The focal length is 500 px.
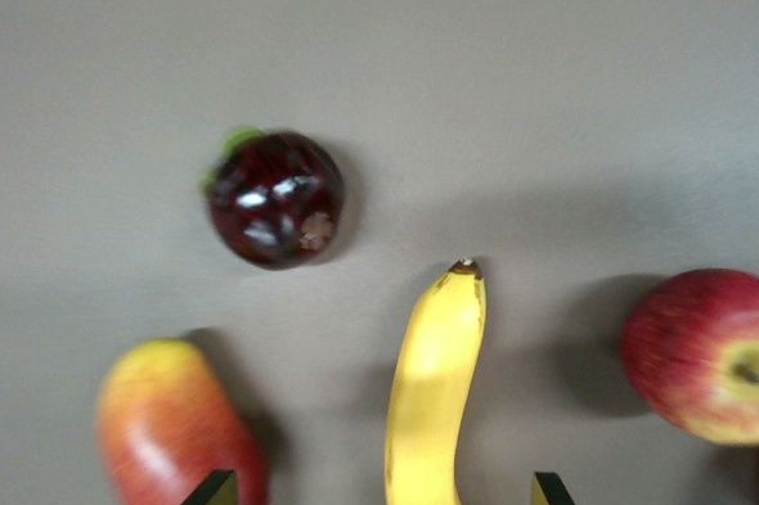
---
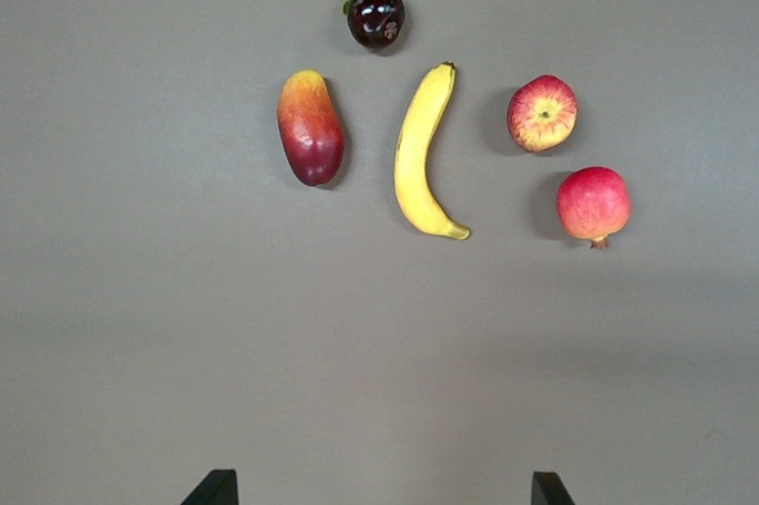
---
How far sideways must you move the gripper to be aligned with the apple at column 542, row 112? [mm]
137 mm to the right
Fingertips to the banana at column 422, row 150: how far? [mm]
448 mm
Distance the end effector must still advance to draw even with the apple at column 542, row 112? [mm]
358 mm
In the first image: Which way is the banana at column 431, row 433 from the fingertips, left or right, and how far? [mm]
17 mm to the right
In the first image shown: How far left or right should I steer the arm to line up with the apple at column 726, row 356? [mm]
129 mm to the right
